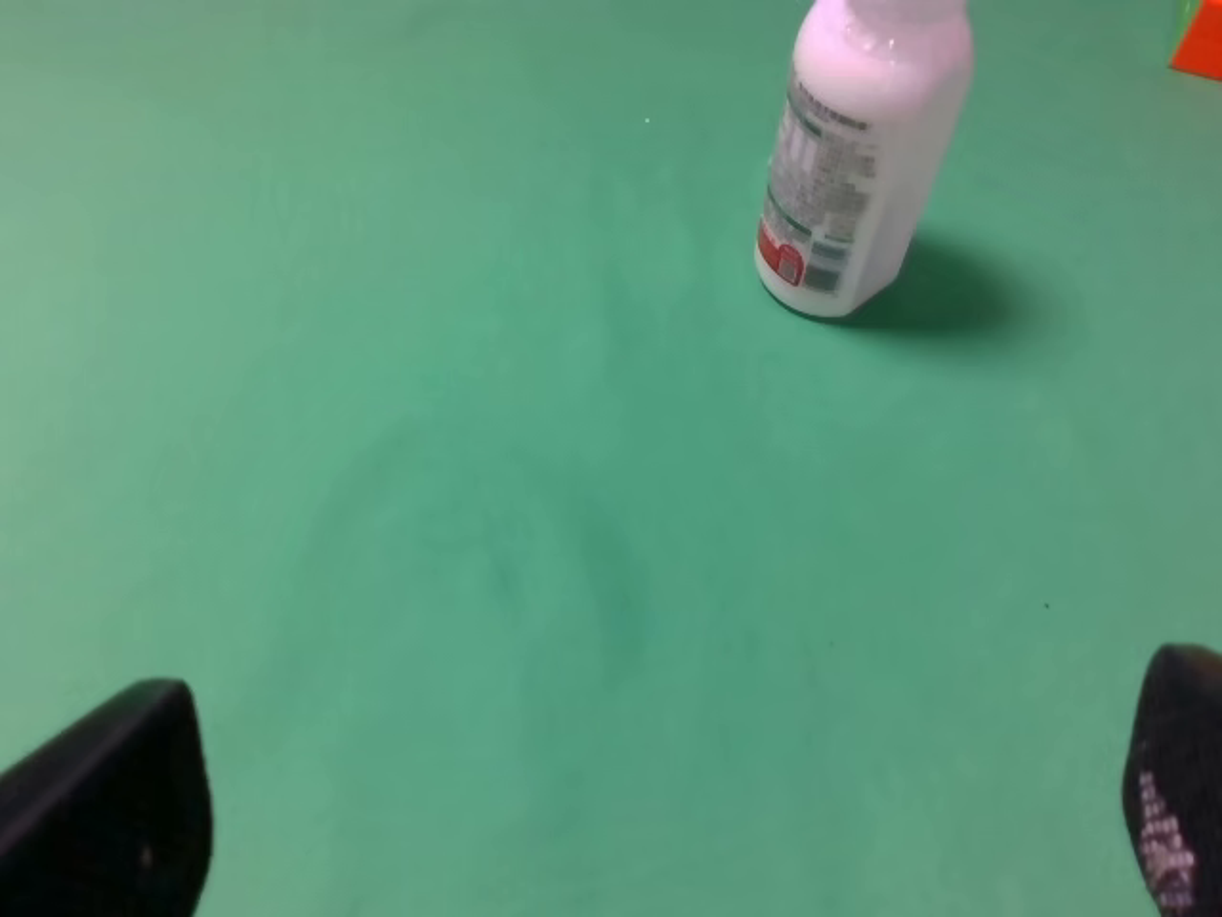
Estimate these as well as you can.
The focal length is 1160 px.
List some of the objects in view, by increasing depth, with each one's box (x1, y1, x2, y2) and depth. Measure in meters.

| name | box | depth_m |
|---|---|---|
| white plastic bottle | [756, 0, 974, 319] | 0.357 |
| orange box | [1172, 0, 1222, 80] | 0.532 |

